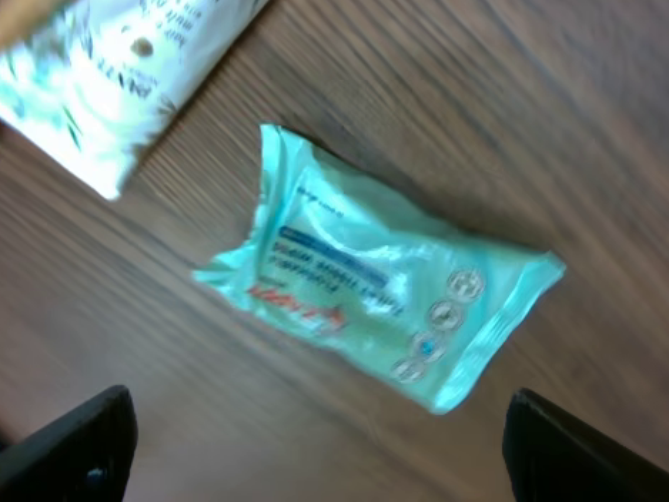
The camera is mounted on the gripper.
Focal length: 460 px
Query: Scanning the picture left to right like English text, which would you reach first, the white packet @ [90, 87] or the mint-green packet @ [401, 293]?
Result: the white packet
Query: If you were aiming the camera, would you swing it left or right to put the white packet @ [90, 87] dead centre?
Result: left
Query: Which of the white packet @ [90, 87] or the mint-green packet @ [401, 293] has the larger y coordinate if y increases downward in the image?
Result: the mint-green packet
